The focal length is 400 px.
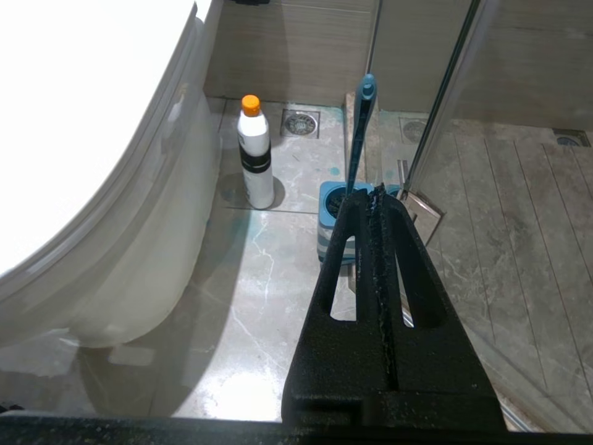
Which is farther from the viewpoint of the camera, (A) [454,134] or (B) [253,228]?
(B) [253,228]

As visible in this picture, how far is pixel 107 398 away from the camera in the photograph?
64.1cm

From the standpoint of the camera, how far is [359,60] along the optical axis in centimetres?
88.3

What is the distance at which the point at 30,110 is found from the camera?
0.413m

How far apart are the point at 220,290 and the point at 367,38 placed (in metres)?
0.603

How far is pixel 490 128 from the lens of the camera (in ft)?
1.167

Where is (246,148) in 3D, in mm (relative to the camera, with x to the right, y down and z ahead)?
(-84, -127, 691)

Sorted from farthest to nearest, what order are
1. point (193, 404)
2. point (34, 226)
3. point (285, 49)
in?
point (285, 49)
point (193, 404)
point (34, 226)

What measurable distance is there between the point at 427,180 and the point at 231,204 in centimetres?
47.1

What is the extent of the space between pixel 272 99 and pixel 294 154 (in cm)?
17.6

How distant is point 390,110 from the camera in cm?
89.4

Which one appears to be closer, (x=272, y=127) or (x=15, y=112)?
(x=15, y=112)

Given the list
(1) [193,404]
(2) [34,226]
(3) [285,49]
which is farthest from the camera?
(3) [285,49]

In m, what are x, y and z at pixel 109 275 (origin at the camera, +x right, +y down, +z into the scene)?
(-0.206, 0.058, 0.458)

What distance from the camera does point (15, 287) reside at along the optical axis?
1.105 feet

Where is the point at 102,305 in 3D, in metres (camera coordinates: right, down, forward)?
(-0.248, 0.106, 0.532)

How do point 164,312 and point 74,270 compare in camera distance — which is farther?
point 164,312

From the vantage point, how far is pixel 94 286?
432mm

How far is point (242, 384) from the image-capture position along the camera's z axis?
641 mm

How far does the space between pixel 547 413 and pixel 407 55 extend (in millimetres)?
693

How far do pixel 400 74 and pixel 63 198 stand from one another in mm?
709

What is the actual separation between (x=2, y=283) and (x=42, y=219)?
5.6 centimetres

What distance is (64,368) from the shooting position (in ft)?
2.200
